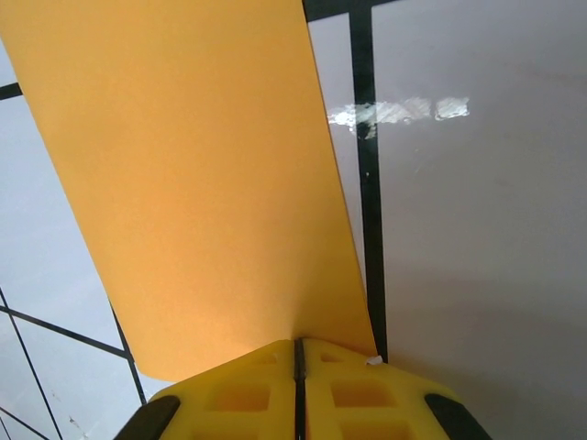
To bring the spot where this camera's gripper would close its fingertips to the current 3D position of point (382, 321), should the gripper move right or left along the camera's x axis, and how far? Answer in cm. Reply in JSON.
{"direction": "right", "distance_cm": 1.7}

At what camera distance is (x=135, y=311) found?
0.410 feet

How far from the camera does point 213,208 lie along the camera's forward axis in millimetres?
91

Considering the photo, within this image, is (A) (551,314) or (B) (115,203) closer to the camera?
(A) (551,314)

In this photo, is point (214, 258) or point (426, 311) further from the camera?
point (214, 258)

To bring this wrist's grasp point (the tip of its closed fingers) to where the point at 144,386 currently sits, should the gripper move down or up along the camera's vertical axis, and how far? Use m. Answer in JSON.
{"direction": "down", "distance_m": 0.030}

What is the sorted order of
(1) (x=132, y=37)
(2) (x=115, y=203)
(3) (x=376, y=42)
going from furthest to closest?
(2) (x=115, y=203) → (1) (x=132, y=37) → (3) (x=376, y=42)

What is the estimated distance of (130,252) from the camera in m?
0.115

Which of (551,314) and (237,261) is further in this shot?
(237,261)

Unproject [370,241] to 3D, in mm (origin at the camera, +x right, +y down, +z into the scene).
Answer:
(15, 4, 73)

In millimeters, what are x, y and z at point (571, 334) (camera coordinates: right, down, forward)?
(47, 19, 60)

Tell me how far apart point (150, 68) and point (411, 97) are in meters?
0.062

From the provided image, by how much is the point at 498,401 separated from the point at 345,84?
68 mm

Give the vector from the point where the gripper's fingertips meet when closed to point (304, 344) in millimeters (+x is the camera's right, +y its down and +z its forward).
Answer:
(0, -6, -9)

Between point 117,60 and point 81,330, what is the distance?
11.7cm

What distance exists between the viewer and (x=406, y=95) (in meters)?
0.061

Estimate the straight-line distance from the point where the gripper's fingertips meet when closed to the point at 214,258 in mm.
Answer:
34

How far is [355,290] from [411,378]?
20 millimetres

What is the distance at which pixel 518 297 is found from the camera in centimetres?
6.3

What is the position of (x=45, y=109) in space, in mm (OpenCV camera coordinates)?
(-78, -36, 112)

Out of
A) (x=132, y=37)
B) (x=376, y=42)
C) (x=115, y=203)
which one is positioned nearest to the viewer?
(x=376, y=42)

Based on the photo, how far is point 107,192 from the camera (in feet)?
0.364

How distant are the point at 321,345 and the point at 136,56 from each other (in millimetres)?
82

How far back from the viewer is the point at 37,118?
0.382 ft

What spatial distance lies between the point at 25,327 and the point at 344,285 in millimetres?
188

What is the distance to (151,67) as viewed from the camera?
8.6 centimetres

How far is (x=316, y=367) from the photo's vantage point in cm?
7.3
